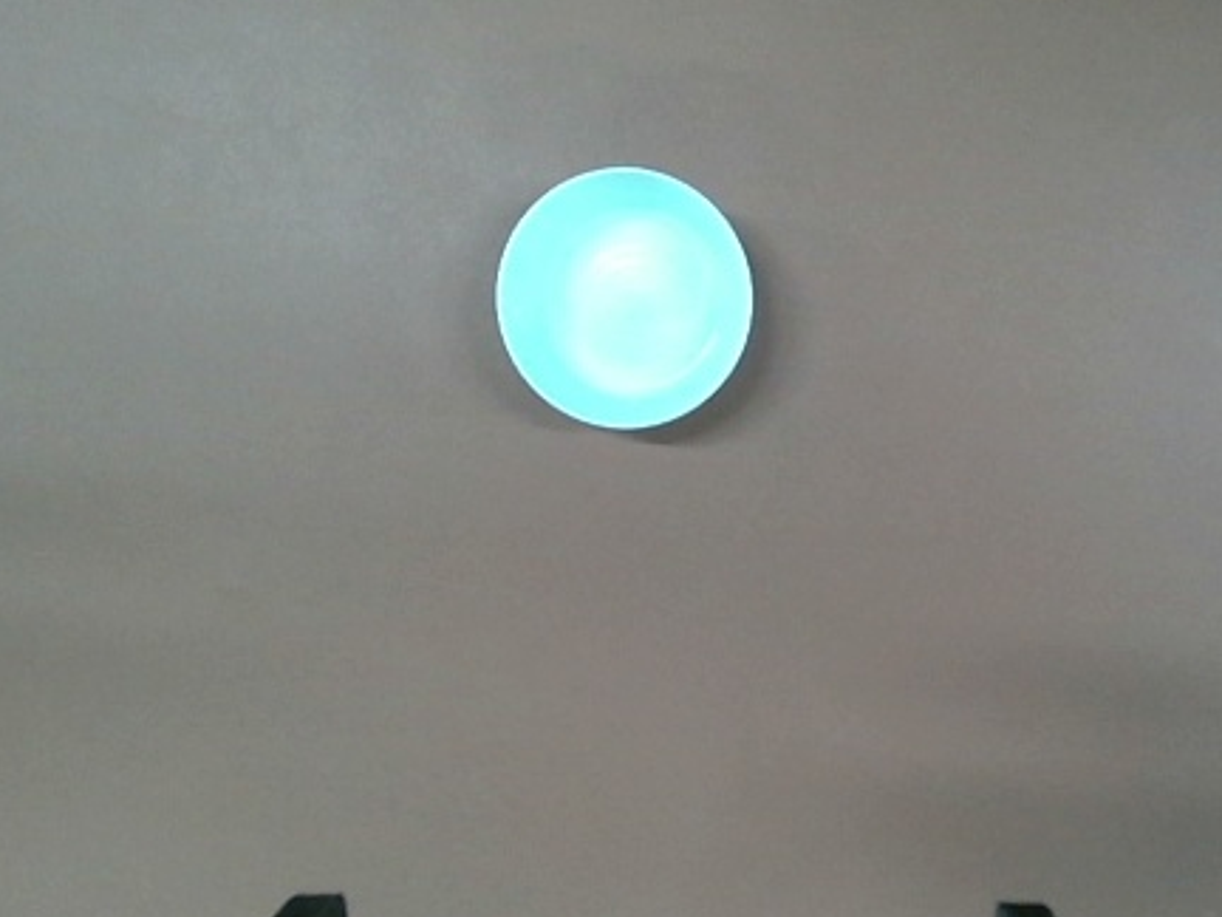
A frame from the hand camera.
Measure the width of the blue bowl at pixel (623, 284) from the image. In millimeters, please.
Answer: My estimate is 122 mm.
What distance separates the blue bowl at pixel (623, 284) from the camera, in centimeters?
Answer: Roughly 55 cm from the viewpoint.
